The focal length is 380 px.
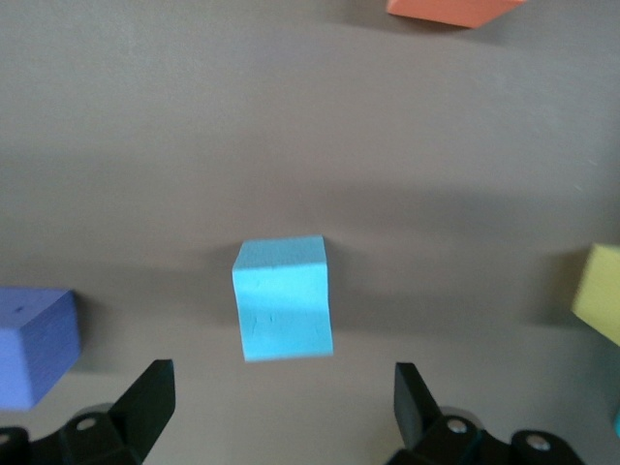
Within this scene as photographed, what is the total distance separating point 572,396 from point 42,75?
0.478 meters

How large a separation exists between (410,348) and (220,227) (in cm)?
18.0

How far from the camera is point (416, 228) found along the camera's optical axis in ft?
0.911

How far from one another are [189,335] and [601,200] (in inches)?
13.00

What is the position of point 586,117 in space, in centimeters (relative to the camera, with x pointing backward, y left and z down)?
(-25.9, -19.1, -8.1)

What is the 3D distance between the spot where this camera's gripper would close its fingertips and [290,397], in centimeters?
17.1

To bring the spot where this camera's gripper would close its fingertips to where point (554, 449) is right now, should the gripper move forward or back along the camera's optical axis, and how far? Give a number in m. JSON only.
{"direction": "back", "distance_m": 0.072}

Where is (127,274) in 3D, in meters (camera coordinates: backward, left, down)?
(-0.281, 0.139, 0.031)

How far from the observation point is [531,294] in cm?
29.6

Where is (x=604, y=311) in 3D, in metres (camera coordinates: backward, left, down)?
(-0.273, -0.215, 0.057)

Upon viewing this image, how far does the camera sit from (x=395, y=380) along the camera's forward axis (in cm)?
14.7

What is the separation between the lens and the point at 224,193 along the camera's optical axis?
26.6cm

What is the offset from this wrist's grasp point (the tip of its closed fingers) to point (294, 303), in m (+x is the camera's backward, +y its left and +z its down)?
(-0.065, 0.000, -0.017)

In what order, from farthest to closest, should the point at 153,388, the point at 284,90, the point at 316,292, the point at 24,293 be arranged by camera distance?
the point at 24,293 > the point at 284,90 > the point at 316,292 > the point at 153,388

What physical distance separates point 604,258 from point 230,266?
0.281m

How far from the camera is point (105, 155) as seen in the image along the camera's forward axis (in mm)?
256

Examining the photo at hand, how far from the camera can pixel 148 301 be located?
0.288 metres

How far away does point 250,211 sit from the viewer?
10.66 inches

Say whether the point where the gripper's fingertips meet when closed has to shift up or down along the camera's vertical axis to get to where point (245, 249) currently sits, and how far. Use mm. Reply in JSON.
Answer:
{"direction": "up", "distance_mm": 49}

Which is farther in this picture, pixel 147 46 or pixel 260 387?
pixel 260 387

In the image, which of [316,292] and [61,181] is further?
[61,181]

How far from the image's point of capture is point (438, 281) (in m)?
0.290

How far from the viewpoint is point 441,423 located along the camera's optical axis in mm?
105

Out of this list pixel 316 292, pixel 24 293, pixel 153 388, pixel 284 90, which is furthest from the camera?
pixel 24 293

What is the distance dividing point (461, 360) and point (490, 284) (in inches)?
2.78

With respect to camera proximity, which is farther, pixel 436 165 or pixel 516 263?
pixel 516 263

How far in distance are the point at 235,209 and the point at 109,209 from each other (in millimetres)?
90
